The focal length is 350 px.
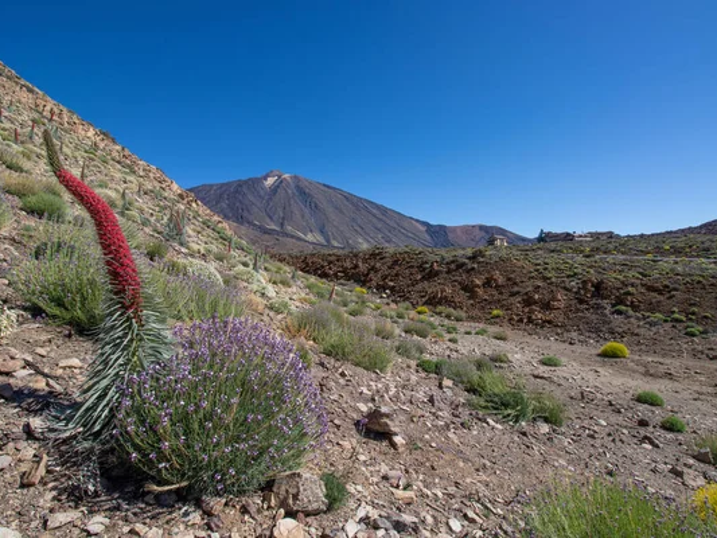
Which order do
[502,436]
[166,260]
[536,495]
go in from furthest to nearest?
[166,260], [502,436], [536,495]

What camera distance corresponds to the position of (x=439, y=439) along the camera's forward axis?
159 inches

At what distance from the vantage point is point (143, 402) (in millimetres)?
2062

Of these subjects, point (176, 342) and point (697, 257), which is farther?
point (697, 257)

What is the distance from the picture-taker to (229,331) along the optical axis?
2.65 metres

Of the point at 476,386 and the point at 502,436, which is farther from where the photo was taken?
the point at 476,386

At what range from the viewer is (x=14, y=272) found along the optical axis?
12.3ft

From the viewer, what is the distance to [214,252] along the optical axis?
1210 cm

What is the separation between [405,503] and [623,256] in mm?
40993

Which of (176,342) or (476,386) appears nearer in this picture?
(176,342)

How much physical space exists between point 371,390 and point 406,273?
2215 cm

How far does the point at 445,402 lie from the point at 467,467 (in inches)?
70.6

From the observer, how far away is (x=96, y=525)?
1.78 metres

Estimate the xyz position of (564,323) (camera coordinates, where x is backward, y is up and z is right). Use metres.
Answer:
(-17.16, -2.69, 10.11)

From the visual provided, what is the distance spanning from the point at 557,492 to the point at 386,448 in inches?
59.5

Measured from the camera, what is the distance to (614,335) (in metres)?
15.6

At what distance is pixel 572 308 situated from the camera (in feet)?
60.0

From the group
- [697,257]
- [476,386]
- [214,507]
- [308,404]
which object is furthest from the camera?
[697,257]

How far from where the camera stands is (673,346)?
13.8m

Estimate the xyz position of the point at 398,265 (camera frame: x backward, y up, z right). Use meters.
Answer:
(-28.47, 0.25, 3.28)

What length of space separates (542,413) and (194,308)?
17.5 feet

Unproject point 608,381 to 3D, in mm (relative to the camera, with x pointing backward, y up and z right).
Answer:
(-9084, -2934, 6526)

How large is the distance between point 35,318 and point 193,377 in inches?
105
